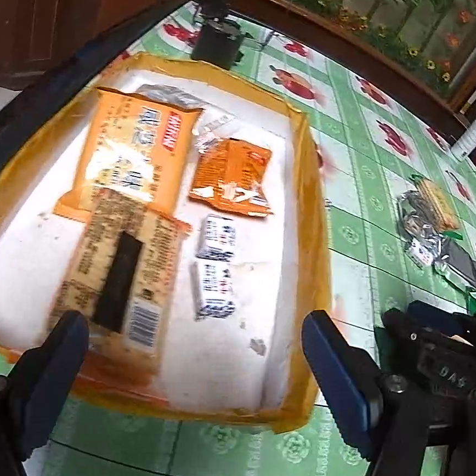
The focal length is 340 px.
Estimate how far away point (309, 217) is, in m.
0.238
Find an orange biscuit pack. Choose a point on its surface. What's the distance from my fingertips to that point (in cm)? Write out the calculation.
Where the fingertips would meet: pixel (195, 311), depth ≈ 13.1 cm
Orange biscuit pack: pixel (139, 140), depth ≈ 22.0 cm
Ahead = object depth − fingertip depth = 22.0 − 13.1 = 8.9 cm
Right of the fingertips ≈ -3.8 cm
Down from the fingertips ≈ -9.0 cm
Straight-line distance = √(ahead² + right² + down²) = √(8.9² + (-3.8)² + (-9.0)²) = 13.2 cm
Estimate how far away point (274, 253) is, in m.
0.248
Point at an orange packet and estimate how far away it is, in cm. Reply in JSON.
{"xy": [230, 173], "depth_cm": 26.5}
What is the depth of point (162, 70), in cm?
31.9
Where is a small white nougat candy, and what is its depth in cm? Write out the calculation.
Position in the image: (212, 276)
Edge pixels: (211, 260), (216, 317)
Apparent size = √((216 − 211)² + (317 − 260)²) = 57 px
True size ≈ 3.5 cm
Distance = focal length × true size / apparent size = 340 × 3.5 / 57 = 20.9 cm
